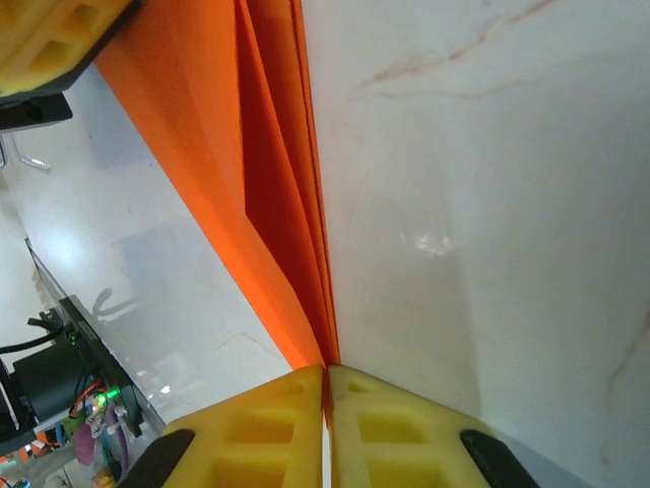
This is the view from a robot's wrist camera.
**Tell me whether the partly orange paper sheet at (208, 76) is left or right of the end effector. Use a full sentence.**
Relative to the end effector, the partly orange paper sheet at (208, 76) falls on the left.

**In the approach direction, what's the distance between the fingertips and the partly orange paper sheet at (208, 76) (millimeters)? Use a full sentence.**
The forward distance from the fingertips along the gripper's axis to the partly orange paper sheet at (208, 76) is 22mm.

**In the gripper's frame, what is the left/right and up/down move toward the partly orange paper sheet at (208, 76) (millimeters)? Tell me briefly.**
You'd move 26mm to the left and 66mm up.

